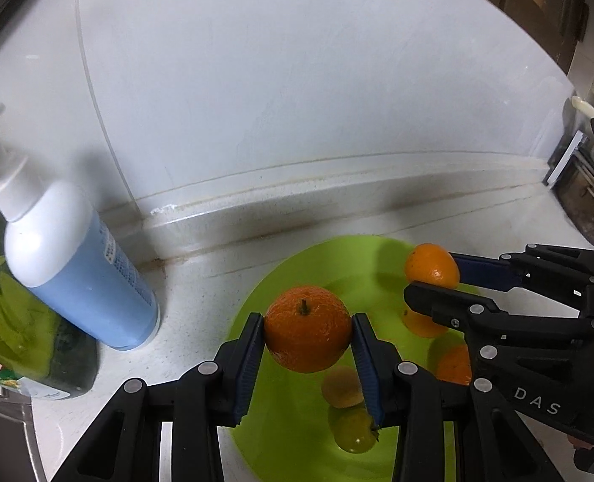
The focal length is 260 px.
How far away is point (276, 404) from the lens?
13.9cm

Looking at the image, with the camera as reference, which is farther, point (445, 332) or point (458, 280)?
point (445, 332)

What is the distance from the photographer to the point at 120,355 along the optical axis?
0.157m

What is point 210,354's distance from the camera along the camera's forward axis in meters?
0.168

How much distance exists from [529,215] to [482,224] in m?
0.145

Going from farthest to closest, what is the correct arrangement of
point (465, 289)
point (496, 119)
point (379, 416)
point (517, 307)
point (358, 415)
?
point (496, 119) → point (517, 307) → point (465, 289) → point (358, 415) → point (379, 416)

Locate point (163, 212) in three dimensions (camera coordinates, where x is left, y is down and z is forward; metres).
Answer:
(0.107, -0.024, 0.188)

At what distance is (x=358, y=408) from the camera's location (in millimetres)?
130

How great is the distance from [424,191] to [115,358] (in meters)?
0.345

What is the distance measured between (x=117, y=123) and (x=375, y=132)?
19.8 cm

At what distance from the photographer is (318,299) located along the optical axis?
4.22 inches

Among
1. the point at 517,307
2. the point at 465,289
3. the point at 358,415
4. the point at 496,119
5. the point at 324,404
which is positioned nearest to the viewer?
the point at 358,415

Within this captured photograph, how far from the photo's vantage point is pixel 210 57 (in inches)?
4.65

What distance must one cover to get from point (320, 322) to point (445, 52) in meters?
0.228

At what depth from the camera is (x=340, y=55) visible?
5.52 inches

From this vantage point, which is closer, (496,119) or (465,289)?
(465,289)

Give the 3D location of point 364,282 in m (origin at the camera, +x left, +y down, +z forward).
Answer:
(-0.053, 0.033, 0.199)

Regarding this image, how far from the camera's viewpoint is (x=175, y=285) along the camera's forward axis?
0.201 meters

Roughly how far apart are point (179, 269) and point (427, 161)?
269 mm

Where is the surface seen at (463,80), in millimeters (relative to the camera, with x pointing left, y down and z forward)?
(-155, -156, 173)

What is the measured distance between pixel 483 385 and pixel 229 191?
0.202 meters

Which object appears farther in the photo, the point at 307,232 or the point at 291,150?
the point at 307,232

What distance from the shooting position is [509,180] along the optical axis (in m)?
0.318
